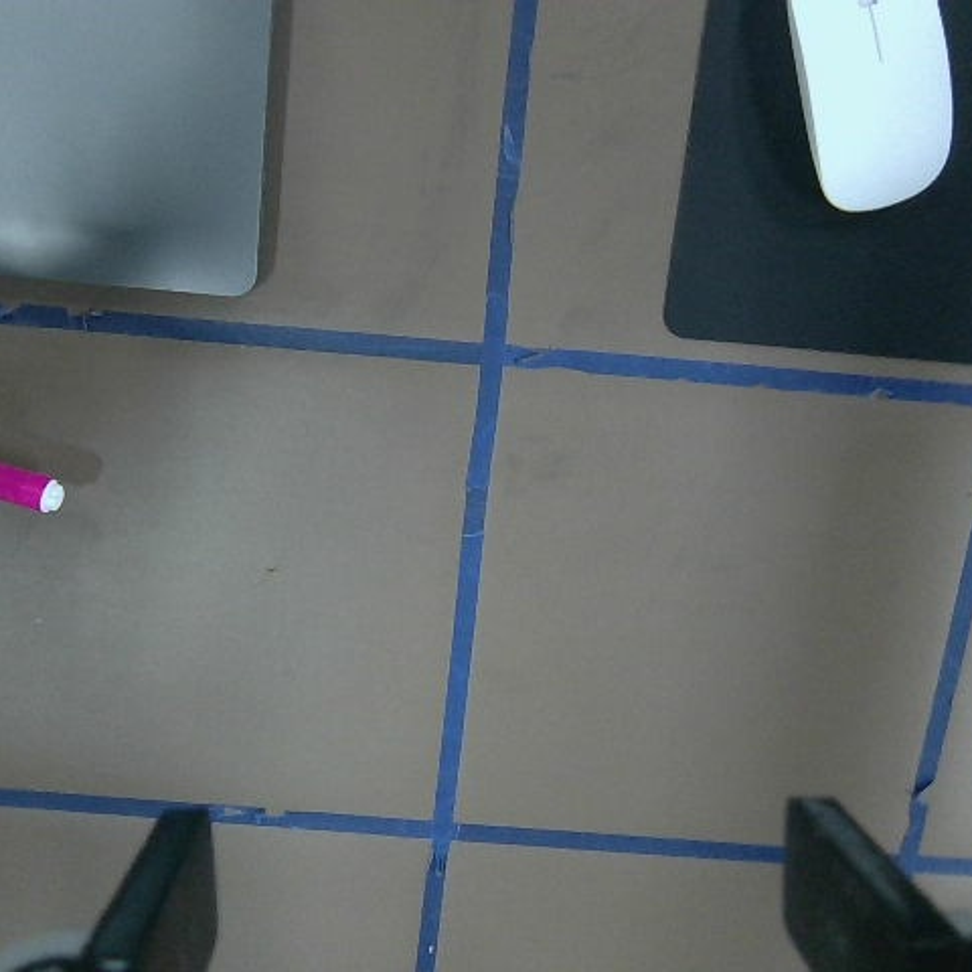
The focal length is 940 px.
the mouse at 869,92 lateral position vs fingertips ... Right 16.7 centimeters
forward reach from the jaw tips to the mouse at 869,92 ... 24.1 centimeters
